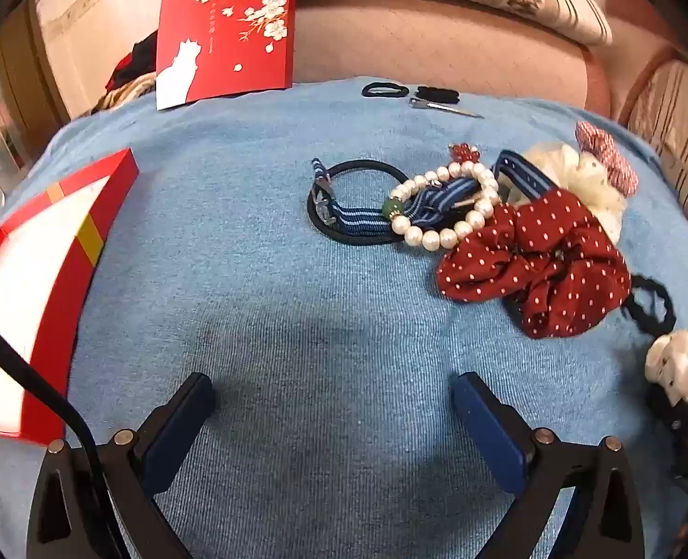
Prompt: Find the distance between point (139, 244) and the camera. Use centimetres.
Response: 14.6 cm

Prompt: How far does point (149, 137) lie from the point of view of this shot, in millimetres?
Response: 231 mm

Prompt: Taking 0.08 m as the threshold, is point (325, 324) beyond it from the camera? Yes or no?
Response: yes

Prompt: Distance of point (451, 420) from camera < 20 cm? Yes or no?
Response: yes

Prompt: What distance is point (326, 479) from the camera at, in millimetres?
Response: 77 mm

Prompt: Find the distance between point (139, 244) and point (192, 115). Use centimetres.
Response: 22.4 cm

